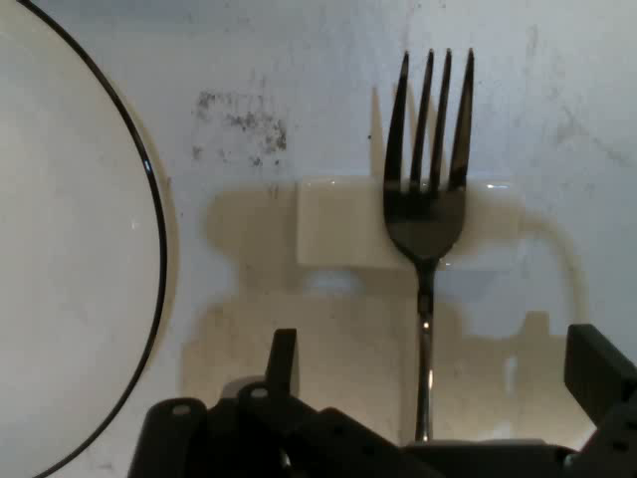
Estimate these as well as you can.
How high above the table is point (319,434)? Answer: 11.3 centimeters
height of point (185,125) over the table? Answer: 0.0 centimeters
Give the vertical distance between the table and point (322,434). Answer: 11.3 centimeters
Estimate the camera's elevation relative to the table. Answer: 21.4 centimeters
